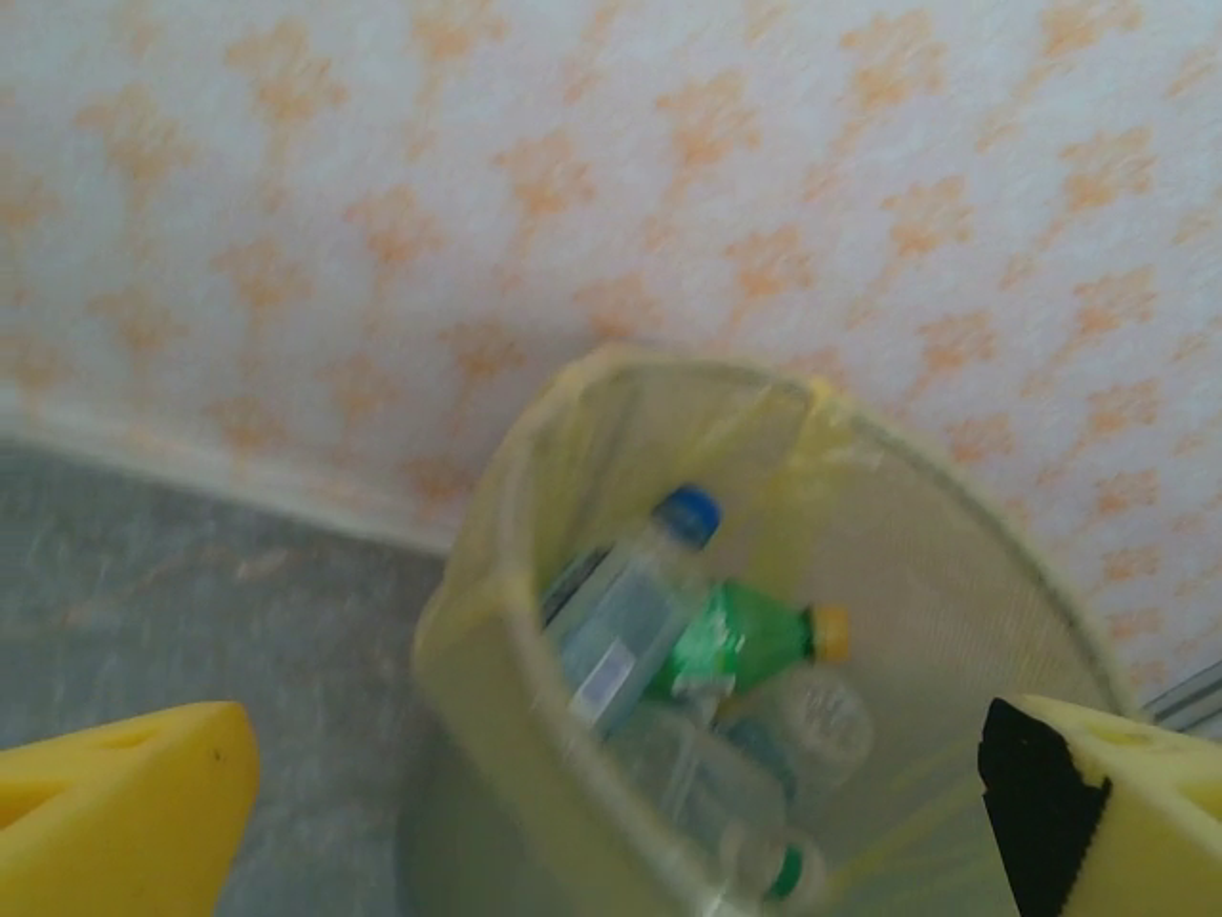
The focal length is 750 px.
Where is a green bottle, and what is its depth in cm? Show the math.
Pixel: (749, 635)
Endpoints: (747, 587), (747, 692)
Apparent size = 692 - 587 = 105 px
True size ≈ 5.5 cm
Distance = focal length × true size / apparent size = 750 × 5.5 / 105 = 39.3 cm
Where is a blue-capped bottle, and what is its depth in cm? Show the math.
Pixel: (621, 602)
Endpoints: (576, 560), (680, 631)
Apparent size = √((680 - 576)² + (631 - 560)²) = 126 px
True size ≈ 5.8 cm
Distance = focal length × true size / apparent size = 750 × 5.8 / 126 = 34.5 cm
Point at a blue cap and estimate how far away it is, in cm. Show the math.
Pixel: (690, 511)
Endpoints: (670, 494), (712, 536)
Apparent size = √((712 - 670)² + (536 - 494)²) = 59 px
True size ≈ 3.1 cm
Distance = focal length × true size / apparent size = 750 × 3.1 / 59 = 39.4 cm
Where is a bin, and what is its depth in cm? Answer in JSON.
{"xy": [524, 822], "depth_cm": 21.4}
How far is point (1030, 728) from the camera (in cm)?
8.1
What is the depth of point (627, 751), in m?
0.320
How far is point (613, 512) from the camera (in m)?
0.380
